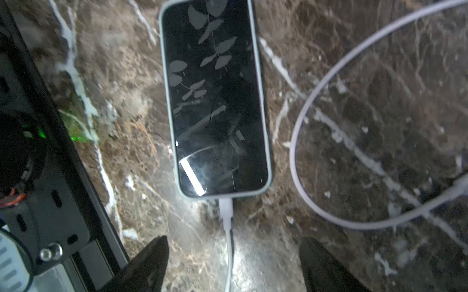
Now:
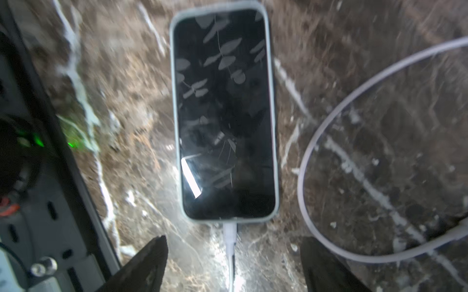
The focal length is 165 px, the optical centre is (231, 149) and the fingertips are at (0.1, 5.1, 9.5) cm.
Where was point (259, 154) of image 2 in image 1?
[250, 130]
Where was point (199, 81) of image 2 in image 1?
[189, 65]
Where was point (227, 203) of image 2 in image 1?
[222, 180]
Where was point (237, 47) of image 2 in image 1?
[223, 29]
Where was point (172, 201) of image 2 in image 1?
[170, 183]
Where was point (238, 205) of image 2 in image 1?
[232, 181]
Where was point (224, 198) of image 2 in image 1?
[218, 174]
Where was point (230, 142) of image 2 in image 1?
[222, 121]
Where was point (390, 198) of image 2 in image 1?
[382, 164]
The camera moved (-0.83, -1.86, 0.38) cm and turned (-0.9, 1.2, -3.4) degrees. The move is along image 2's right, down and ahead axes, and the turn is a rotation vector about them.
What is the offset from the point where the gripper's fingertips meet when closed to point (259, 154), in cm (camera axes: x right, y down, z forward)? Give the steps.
Same point in image 1: (250, 130)
Lens distortion: small, but non-square pixels can throw off triangulation
Estimated depth ≈ 12.2 cm
Right of the camera = (x − centre x) × depth / focal length = (259 − 231) × 12.2 / 165 = 2.1 cm
Down from the camera = (y − centre y) × depth / focal length = (154 − 149) × 12.2 / 165 = 0.4 cm
From the fingertips = (right, down, depth) − fingertips = (2.1, 0.4, 12.2) − (0.1, 5.1, 9.5) = (2.0, -4.7, 2.7) cm
Between the fingers? no
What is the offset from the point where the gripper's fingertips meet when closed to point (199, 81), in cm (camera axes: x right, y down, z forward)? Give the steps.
Same point in image 1: (189, 65)
Lens distortion: small
Without the rotation = (189, 65) rotated by (0.9, -1.2, 3.4) degrees = (190, 59)
Shift in y = 59 − 81 = -22 px
Pixels from centre = 59 − 149 = -90 px
Depth = (focal length × move down − pixels from centre × move ahead) / shift = (165 × (-1.86) − (-90) × 0.38) / (-22) = (-306.9 − (-34.2)) / (-22) = -272.7 / (-22) = 12.4 cm
Right of the camera ≈ -2.4 cm
Down from the camera ≈ -4.8 cm
From the fingertips = (right, down, depth) − fingertips = (-2.4, -4.8, 12.4) − (0.1, 5.1, 9.5) = (-2.5, -9.9, 2.9) cm
Between the fingers? no
